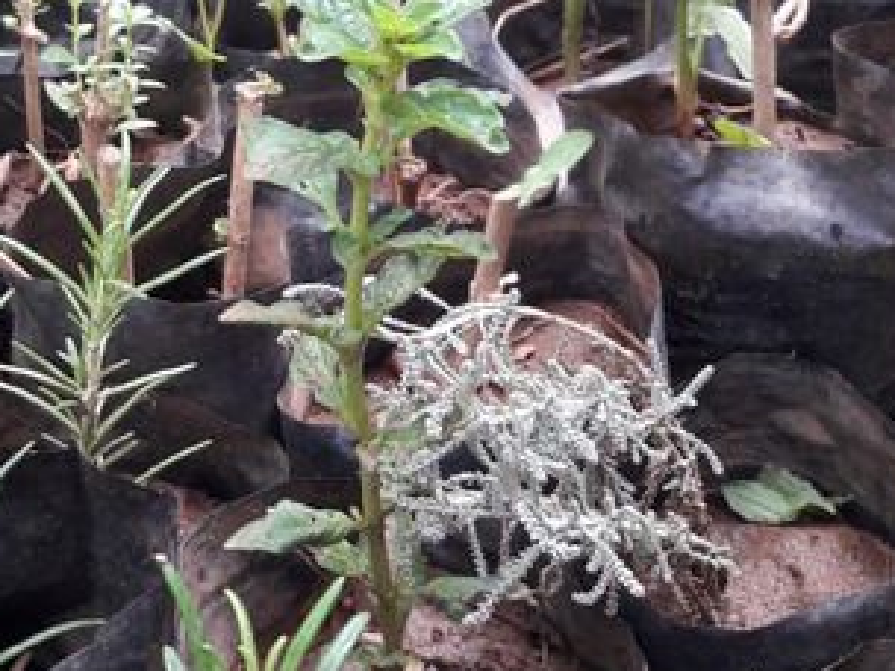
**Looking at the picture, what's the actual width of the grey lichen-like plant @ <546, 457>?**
7.6 cm

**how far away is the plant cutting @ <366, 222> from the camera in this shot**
51.6 cm

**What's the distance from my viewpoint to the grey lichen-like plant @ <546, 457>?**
53.6 cm

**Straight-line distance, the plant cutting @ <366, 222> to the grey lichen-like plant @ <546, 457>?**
6.1 cm

